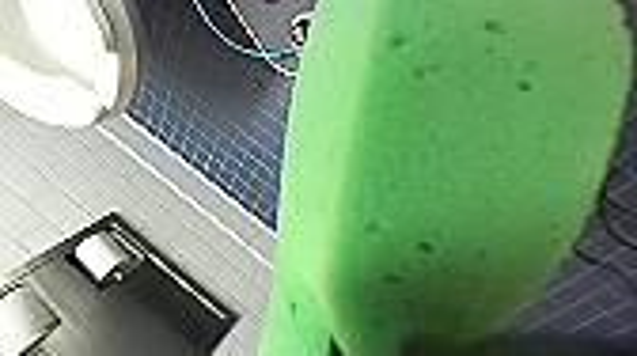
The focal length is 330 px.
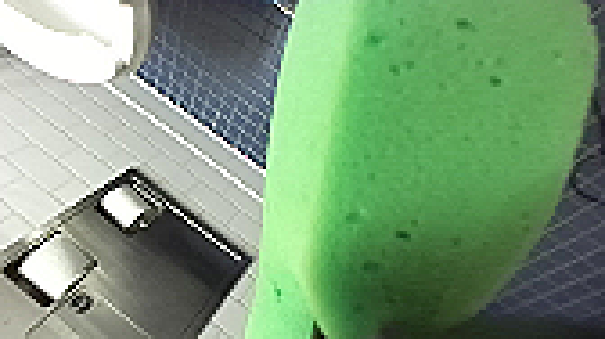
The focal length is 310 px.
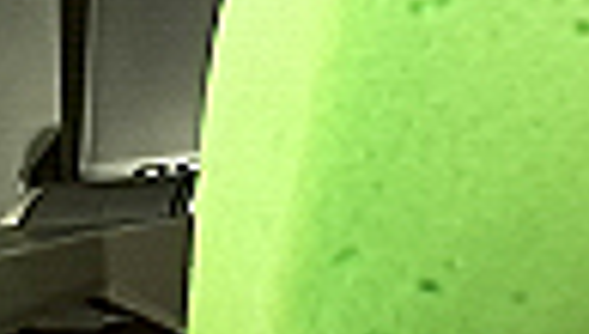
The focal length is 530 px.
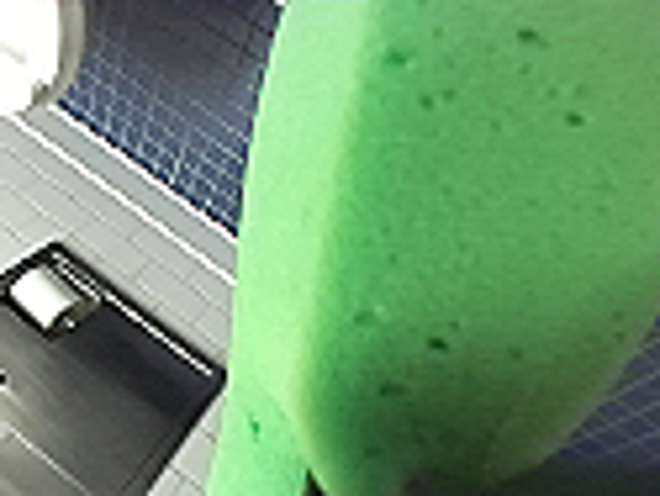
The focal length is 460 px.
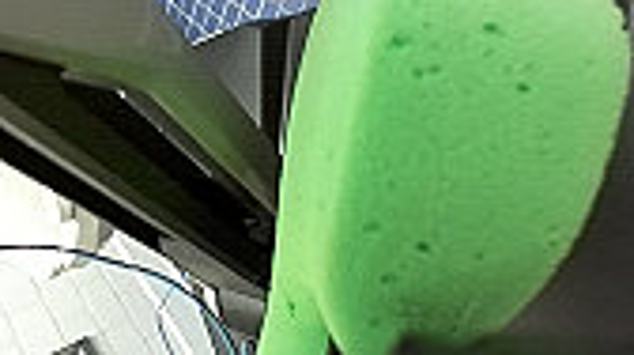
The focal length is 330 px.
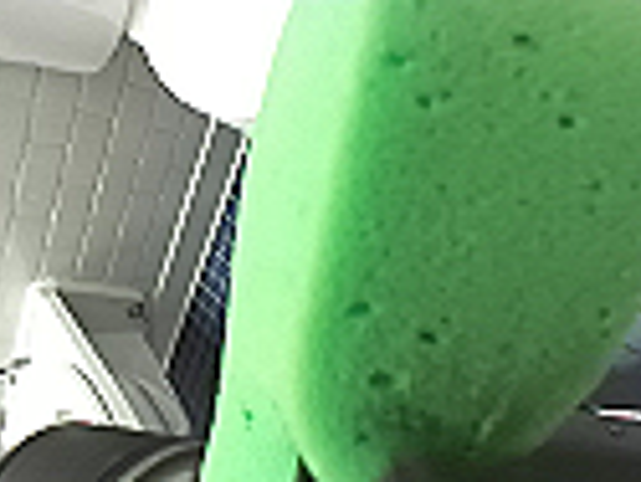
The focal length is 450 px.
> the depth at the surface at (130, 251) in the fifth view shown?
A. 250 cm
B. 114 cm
B. 114 cm
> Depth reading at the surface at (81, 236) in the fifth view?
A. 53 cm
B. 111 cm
A. 53 cm
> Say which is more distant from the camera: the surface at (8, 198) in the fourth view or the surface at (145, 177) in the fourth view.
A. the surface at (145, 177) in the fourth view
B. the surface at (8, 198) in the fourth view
A. the surface at (145, 177) in the fourth view
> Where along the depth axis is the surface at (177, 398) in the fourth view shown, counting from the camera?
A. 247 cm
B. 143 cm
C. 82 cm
C. 82 cm
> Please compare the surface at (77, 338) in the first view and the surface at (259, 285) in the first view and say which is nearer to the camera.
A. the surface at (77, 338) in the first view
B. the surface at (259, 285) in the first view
A. the surface at (77, 338) in the first view
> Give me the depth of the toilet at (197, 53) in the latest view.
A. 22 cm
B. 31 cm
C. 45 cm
C. 45 cm
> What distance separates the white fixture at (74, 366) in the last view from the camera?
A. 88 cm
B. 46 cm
A. 88 cm
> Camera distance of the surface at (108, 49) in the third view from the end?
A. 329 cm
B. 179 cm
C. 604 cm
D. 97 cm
D. 97 cm
